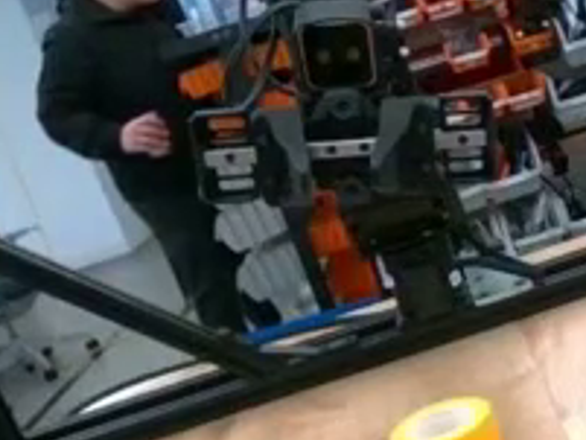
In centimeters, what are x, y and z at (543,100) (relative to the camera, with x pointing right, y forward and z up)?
(62.6, 234.6, 30.7)

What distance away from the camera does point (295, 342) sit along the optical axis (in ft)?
2.840

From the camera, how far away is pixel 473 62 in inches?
94.13

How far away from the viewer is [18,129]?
5.022 m

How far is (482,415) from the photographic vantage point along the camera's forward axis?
0.531m

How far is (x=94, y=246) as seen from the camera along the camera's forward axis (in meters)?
5.082

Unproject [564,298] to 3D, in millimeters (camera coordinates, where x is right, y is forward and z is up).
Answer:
(217, 740, -62)

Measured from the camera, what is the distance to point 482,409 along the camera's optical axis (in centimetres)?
53.9

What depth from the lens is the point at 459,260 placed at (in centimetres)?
77.1

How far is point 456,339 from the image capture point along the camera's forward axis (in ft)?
2.480

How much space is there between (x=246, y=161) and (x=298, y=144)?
0.140ft

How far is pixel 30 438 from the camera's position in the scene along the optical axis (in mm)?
839

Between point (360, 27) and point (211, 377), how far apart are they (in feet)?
1.156

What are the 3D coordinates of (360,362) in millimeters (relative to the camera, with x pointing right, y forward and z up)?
(54, 769, -115)
